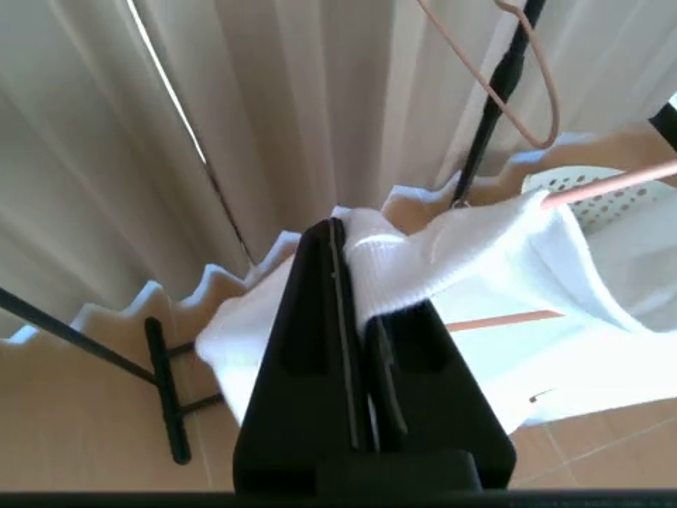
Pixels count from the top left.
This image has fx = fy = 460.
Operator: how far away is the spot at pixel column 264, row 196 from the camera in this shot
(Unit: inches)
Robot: 47.0 in
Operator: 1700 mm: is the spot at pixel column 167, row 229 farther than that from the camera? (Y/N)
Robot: N
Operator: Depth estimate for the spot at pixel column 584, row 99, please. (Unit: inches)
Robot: 52.8 in
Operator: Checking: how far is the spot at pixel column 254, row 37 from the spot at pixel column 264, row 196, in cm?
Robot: 47.4 cm
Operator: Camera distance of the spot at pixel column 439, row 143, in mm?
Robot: 1268 mm
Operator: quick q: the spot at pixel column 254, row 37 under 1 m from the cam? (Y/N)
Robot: Y
